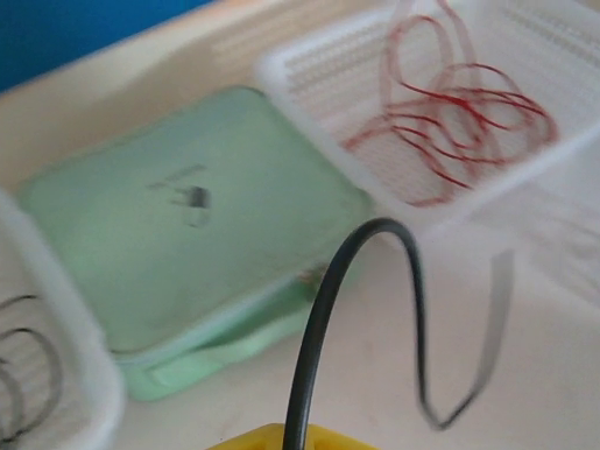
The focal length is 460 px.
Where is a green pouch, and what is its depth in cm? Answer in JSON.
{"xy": [185, 226], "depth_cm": 36.9}
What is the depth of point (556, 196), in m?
0.481
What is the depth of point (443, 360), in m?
0.390
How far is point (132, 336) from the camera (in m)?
0.312
